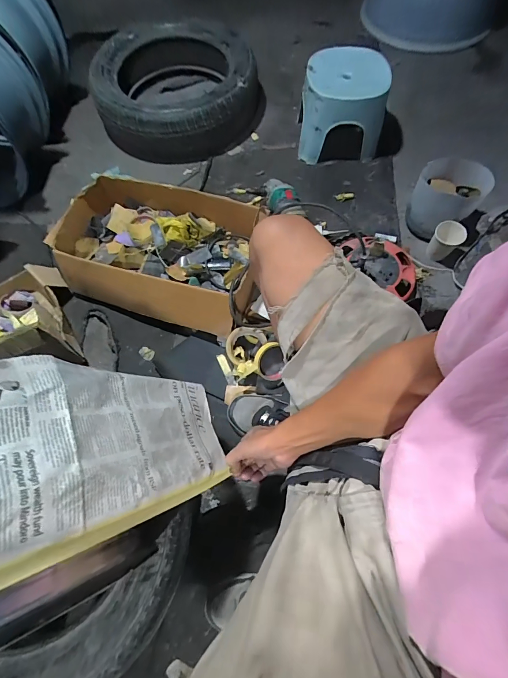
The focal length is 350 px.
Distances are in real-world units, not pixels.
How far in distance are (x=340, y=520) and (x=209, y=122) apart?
105.8 centimetres

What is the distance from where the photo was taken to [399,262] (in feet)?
2.721

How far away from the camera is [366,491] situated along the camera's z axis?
37.8 cm

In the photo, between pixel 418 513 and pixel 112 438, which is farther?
pixel 112 438

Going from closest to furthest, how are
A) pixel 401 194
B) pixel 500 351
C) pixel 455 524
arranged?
1. pixel 500 351
2. pixel 455 524
3. pixel 401 194

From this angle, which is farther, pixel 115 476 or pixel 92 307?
pixel 92 307

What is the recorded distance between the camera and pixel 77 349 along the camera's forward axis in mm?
825

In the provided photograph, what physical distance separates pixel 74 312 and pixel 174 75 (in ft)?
2.882

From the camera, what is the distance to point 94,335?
906 millimetres

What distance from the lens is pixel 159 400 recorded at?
0.530 metres

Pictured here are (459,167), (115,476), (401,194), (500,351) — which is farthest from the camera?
(401,194)

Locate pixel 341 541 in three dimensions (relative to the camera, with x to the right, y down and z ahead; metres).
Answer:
(0.096, 0.223, 0.381)

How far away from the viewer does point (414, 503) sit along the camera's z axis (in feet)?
1.072

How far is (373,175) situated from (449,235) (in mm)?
312

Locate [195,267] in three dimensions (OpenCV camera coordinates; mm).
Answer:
(-152, -189, 910)

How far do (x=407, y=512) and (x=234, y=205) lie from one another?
757 millimetres

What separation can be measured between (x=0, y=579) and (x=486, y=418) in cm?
41.3

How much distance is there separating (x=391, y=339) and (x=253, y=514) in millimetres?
466

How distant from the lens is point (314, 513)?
1.367ft

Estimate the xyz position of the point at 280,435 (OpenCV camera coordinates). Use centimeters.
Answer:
(3.9, 14.2, 51.2)

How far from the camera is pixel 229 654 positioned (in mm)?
323

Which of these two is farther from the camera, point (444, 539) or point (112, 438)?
point (112, 438)

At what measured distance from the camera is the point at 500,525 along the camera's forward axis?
25.4 cm
